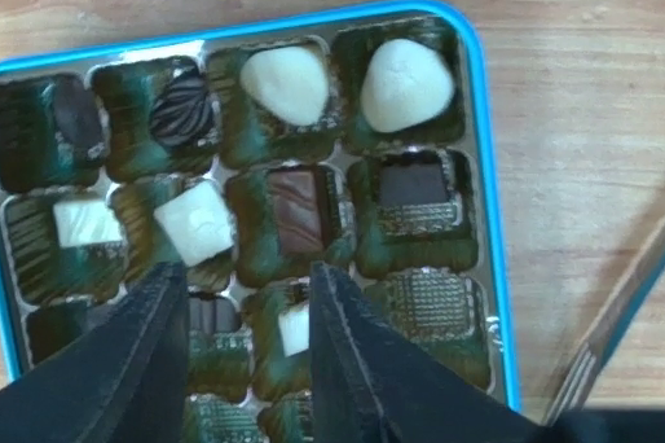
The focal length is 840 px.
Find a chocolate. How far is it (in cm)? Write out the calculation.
Location: (180, 118)
Edges: (155, 140), (207, 88)
Span in the image = sqrt((207 - 155)^2 + (140 - 88)^2) = 74 px
Real span: about 2.7 cm
Depth = focal length * real span / span in the image = 840 * 2.7 / 74 = 30.6 cm
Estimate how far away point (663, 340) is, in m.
0.314
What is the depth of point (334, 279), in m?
0.131
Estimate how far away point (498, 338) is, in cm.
27.3
